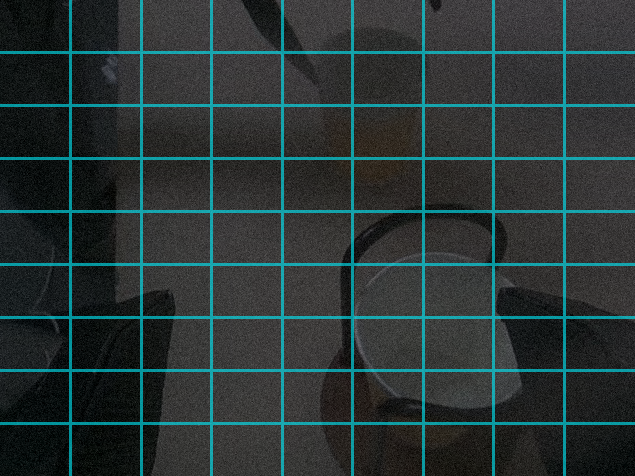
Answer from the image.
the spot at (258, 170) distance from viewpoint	39 centimetres.
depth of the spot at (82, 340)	7 centimetres.
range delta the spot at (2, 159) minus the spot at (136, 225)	49 centimetres.
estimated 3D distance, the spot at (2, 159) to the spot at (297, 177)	69 centimetres.
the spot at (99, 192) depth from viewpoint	109 centimetres.
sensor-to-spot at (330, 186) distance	38 centimetres.
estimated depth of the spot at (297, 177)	39 centimetres.
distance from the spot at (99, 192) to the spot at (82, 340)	110 centimetres.
